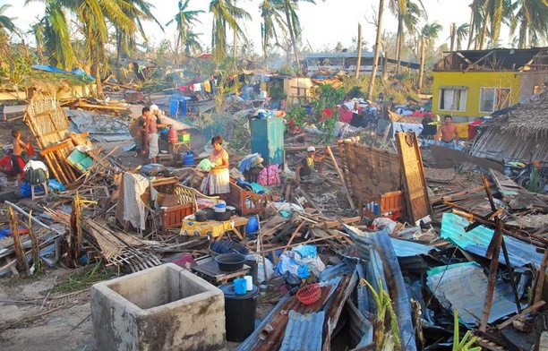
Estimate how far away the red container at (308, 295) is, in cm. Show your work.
Edges: (295, 294), (321, 294)
Physical span ≈ 29.1 cm
Span in pixels = 321 - 295 = 26 px
Focal length ≈ 510 px
Distance = focal length * physical span / span in pixels = 510 * 29.1 / 26 = 570.8 cm
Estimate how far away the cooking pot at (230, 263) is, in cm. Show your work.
Edges: (215, 261), (245, 257)
Physical span ≈ 38.0 cm
Span in pixels = sqrt((245 - 215)^2 + (261 - 257)^2) = 30 px
Distance = focal length * physical span / span in pixels = 510 * 38.0 / 30 = 646.0 cm
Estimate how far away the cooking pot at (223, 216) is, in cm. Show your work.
Edges: (214, 217), (231, 215)
Physical span ≈ 29.3 cm
Span in pixels = sqrt((231 - 214)^2 + (217 - 215)^2) = 17 px
Distance = focal length * physical span / span in pixels = 510 * 29.3 / 17 = 879.0 cm
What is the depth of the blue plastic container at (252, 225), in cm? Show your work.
Edges: (252, 216), (252, 233)
Physical span ≈ 30.5 cm
Span in pixels = 233 - 216 = 17 px
Distance = focal length * physical span / span in pixels = 510 * 30.5 / 17 = 915.0 cm
